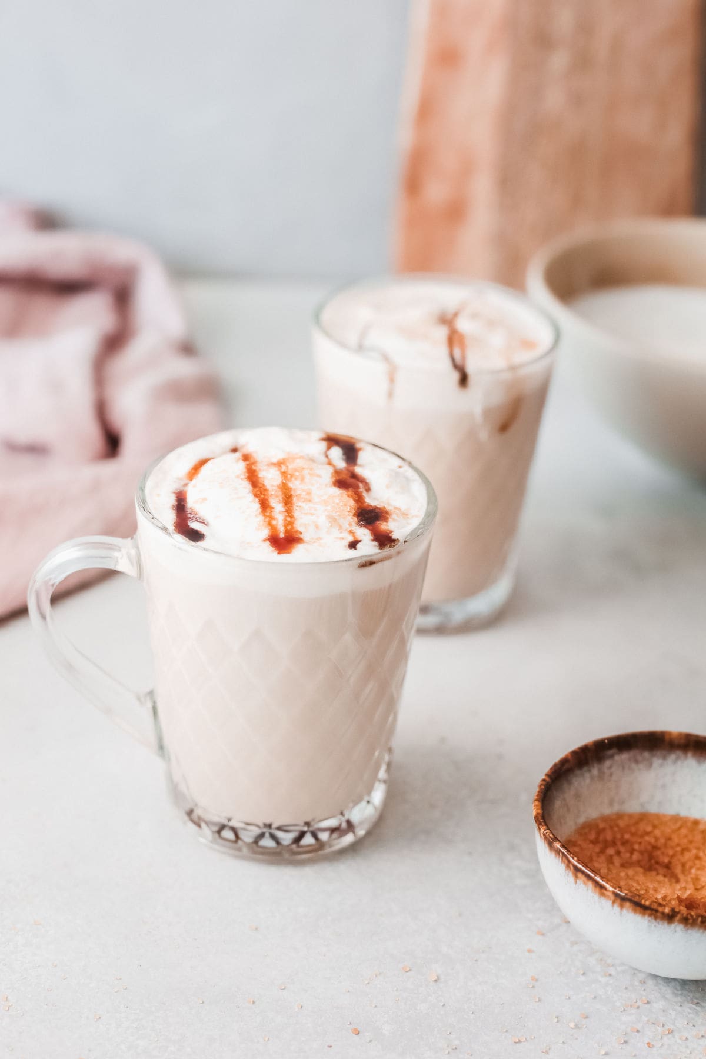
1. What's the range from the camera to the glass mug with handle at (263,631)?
The depth of the glass mug with handle at (263,631) is 18.2 in.
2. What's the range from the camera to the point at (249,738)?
The point at (249,738) appears at a camera distance of 19.0 in.
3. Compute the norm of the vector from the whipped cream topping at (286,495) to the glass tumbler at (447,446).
The estimated distance from the glass tumbler at (447,446) to the whipped cream topping at (286,495) is 4.6 in.
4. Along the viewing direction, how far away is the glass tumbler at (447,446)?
Measured from the camera, the glass tumbler at (447,446) is 22.7 in away.
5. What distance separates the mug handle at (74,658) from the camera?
The camera is separated from the mug handle at (74,658) by 19.8 in.
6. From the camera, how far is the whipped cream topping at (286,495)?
The photo places the whipped cream topping at (286,495) at a depth of 18.7 in.
